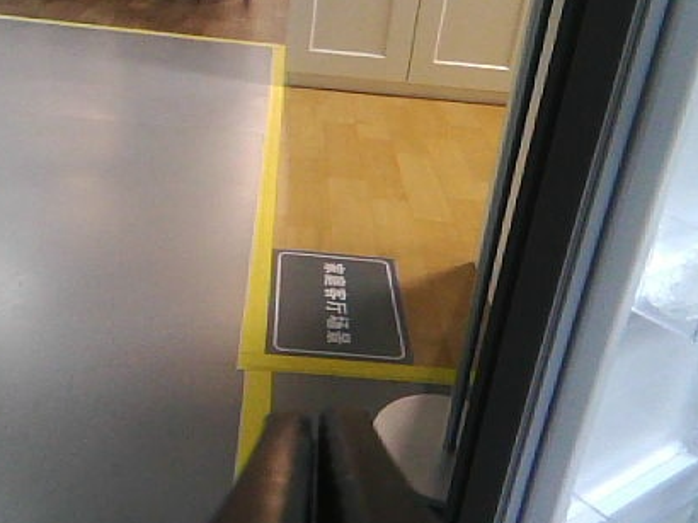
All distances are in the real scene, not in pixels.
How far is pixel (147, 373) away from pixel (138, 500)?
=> 1.1 ft
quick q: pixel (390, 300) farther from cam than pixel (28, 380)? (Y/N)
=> Y
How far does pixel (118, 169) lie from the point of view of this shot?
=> 8.1 ft
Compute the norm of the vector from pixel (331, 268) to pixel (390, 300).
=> 0.6 ft
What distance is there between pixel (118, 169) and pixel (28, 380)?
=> 3.3 ft
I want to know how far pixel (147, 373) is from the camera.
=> 5.3 ft
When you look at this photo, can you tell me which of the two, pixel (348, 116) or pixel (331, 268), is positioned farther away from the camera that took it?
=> pixel (348, 116)
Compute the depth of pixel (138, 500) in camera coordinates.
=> 4.4 ft
